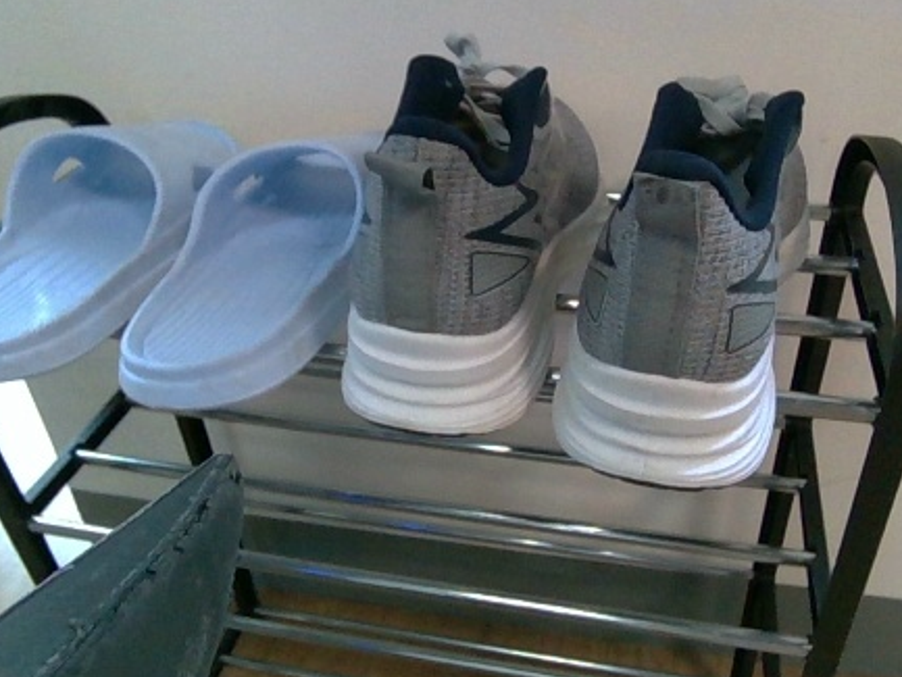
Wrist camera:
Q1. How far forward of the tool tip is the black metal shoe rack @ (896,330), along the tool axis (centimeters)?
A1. 16.4 centimeters.

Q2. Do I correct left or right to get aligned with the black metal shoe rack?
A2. Right.

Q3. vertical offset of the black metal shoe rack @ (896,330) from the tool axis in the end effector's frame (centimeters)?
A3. Down by 8.2 centimeters.

